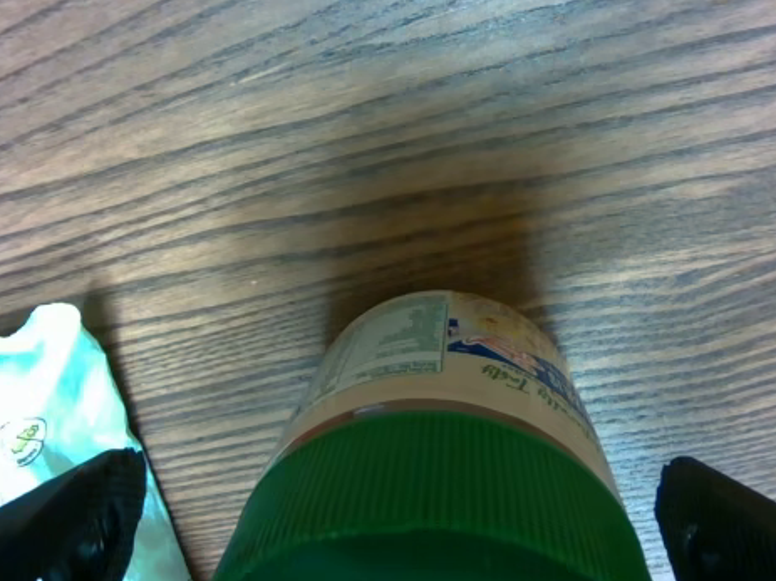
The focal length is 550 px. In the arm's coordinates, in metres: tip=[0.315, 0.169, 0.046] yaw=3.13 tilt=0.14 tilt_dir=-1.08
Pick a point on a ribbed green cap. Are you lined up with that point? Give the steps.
Ribbed green cap: at (429, 499)
Spot straight below the gripper: (415, 354)
Offset right in the image ≈ 0.006 m
Offset up in the image ≈ 0.014 m (measured in the arm's xy plane; from this camera angle, the point appears below the landing spot)
Image right, in the arm's axes = (cos(yaw), sin(yaw)) = (cos(3.13), sin(3.13)) = (-1.000, 0.012)
Image up, in the arm's axes = (-sin(yaw), cos(yaw)) = (-0.012, -1.000)
Move = offset right × image right + offset up × image up = 0.006 × (-1.000, 0.012) + 0.014 × (-0.012, -1.000) = (-0.006, -0.014) m
New position = tip + move = (0.315, 0.169) + (-0.006, -0.014) = (0.309, 0.155) m
Length of the move = √((-0.006)² + (-0.014)²) = 0.015 m
Lined up (within 0.02 m)? 0.015 < 0.02, so yes
